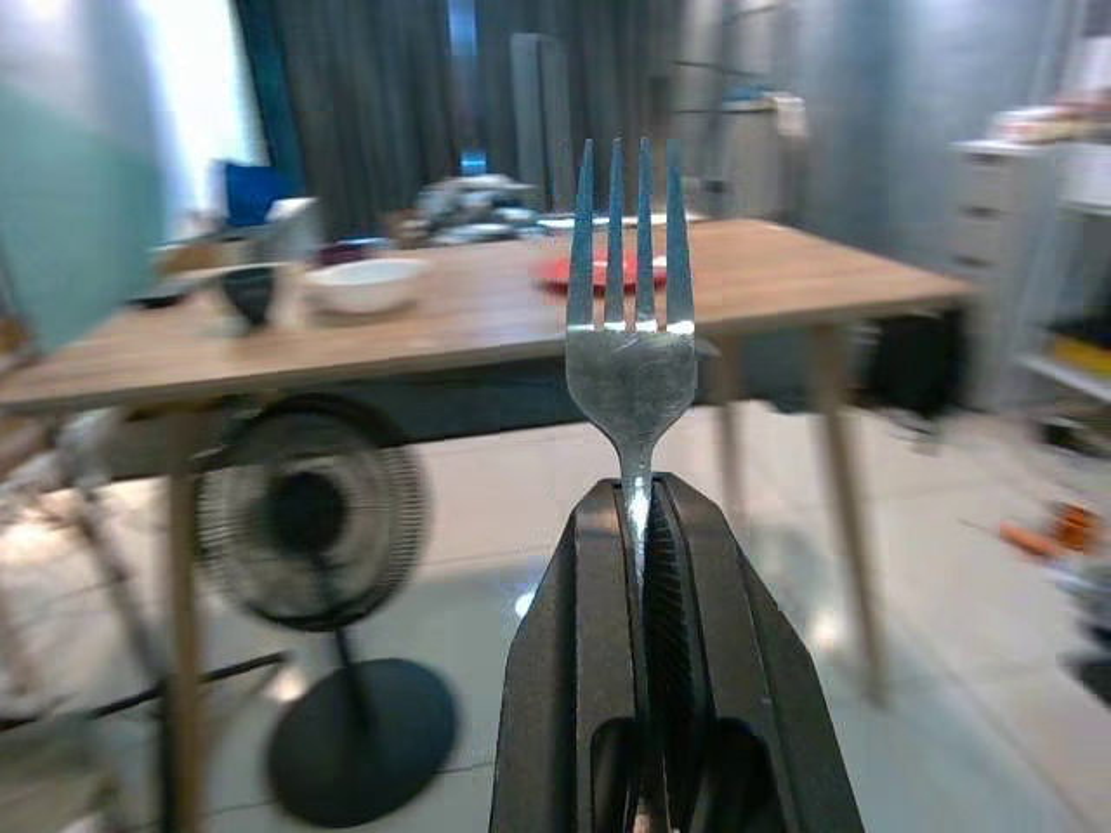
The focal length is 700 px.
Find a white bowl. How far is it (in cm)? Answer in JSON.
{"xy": [379, 285], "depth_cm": 90.1}
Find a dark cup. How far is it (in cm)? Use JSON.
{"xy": [249, 287], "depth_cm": 86.9}
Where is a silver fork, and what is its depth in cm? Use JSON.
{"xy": [631, 373], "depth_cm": 11.7}
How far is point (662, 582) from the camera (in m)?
0.082
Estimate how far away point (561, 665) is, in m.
0.071
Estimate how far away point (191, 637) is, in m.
0.875
